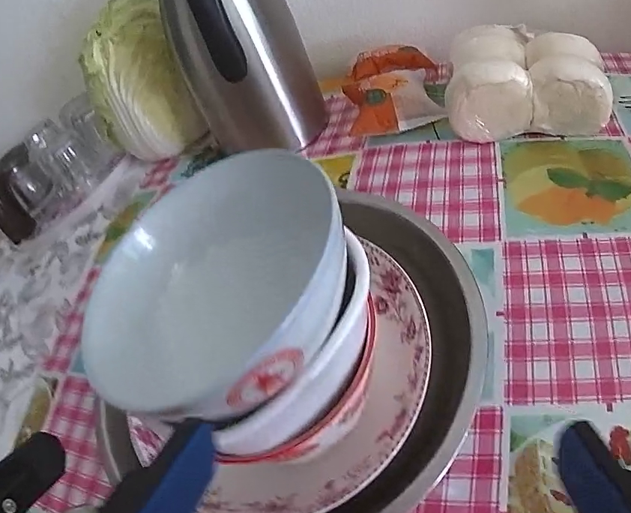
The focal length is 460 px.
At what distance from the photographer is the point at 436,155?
0.39 meters

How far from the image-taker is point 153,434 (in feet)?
0.79

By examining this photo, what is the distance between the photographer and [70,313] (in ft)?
1.43

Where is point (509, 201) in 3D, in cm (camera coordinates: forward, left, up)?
(32.6, -14.6, 4.4)

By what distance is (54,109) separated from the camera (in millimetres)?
725

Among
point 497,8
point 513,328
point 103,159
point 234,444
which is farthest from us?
point 103,159

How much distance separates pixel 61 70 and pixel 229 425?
75.9 centimetres

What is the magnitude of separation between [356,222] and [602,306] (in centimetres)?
16.6

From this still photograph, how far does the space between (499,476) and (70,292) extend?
1.496 feet

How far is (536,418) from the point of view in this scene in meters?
0.22

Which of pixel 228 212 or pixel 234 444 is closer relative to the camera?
pixel 234 444

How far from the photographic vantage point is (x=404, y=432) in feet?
0.62

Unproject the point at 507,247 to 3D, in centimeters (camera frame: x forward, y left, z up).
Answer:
(30.1, -13.3, 0.8)

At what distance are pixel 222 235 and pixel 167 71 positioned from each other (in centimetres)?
36.1

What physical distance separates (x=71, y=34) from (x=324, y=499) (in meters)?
0.74

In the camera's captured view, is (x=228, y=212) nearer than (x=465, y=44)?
Yes

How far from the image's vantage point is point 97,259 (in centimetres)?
47.9

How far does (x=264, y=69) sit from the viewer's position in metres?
0.41

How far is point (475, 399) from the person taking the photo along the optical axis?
0.18m

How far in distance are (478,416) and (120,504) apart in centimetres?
21.0

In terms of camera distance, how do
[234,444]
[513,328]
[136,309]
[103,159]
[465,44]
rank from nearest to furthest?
1. [234,444]
2. [136,309]
3. [513,328]
4. [465,44]
5. [103,159]

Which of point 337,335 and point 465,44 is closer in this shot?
point 337,335

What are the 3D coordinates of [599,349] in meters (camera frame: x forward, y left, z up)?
(0.229, -0.166, -0.053)
